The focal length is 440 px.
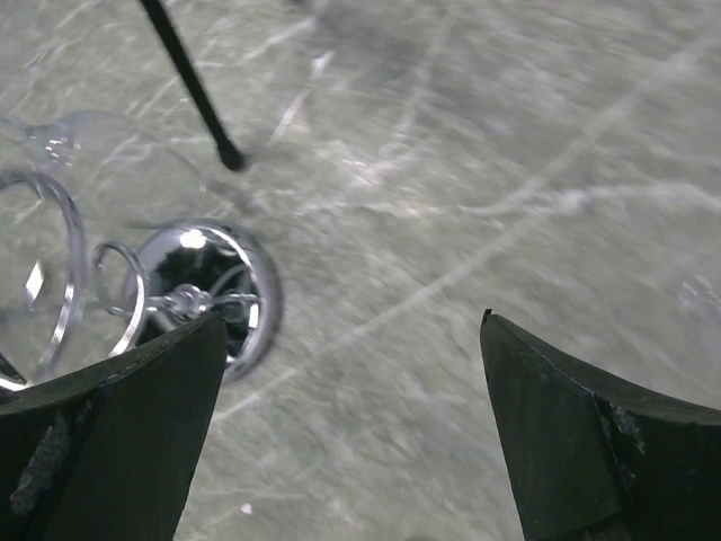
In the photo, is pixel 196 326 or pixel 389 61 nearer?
pixel 196 326

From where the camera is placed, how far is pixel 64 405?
73 mm

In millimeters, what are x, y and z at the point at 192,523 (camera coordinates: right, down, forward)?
(-156, 226, 388)

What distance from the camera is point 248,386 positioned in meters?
0.38

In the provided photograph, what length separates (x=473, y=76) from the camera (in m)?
0.34

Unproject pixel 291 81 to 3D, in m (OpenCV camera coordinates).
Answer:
(-0.068, -0.162, 0.384)

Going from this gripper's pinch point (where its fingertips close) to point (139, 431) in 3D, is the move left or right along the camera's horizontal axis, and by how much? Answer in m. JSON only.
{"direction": "left", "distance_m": 0.044}

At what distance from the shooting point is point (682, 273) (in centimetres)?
30.3

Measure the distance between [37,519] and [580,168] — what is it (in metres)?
0.35

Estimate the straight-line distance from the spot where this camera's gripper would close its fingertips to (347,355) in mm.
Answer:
217

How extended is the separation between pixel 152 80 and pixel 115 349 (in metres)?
0.26

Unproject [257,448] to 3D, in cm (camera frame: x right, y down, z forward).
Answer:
(-9.5, 15.3, 37.5)

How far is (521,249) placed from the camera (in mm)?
330

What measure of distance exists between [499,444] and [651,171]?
0.739 feet

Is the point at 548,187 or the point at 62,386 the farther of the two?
the point at 548,187

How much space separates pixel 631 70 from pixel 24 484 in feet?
1.28

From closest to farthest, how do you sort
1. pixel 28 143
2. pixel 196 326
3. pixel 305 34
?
pixel 196 326, pixel 305 34, pixel 28 143

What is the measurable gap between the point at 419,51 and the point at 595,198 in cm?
17.9

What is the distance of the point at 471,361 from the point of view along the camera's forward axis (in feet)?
1.10

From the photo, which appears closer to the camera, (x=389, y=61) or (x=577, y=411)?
(x=577, y=411)

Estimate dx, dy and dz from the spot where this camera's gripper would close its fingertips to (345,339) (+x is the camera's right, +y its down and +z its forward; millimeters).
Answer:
(-14, 40, 212)

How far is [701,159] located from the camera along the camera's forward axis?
0.30 m

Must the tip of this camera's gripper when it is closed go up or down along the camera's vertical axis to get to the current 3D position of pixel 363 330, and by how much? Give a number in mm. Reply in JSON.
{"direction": "down", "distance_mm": 32}

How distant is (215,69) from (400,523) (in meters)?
0.42

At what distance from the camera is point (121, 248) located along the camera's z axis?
16.07 inches

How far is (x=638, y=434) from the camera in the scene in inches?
2.43

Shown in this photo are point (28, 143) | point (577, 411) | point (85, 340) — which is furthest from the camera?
point (28, 143)
